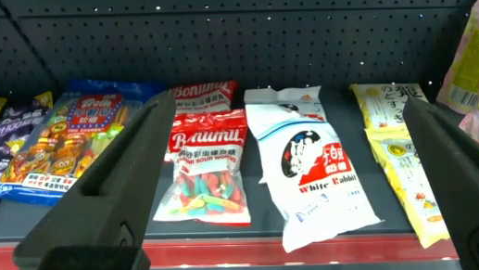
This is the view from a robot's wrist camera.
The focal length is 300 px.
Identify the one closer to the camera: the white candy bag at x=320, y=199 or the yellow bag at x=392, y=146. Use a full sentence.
Of the two, the white candy bag at x=320, y=199 and the yellow bag at x=392, y=146, the one nearest the camera is the white candy bag.
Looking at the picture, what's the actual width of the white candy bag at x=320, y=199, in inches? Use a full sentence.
From the image, the width of the white candy bag at x=320, y=199 is estimated at 4.6 in.
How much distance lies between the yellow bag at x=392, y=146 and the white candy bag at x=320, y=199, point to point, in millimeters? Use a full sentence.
The Euclidean distance from the yellow bag at x=392, y=146 to the white candy bag at x=320, y=199 measures 166 mm.
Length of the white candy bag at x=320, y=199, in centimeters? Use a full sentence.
The maximum extent of the white candy bag at x=320, y=199 is roughly 18.1 cm.
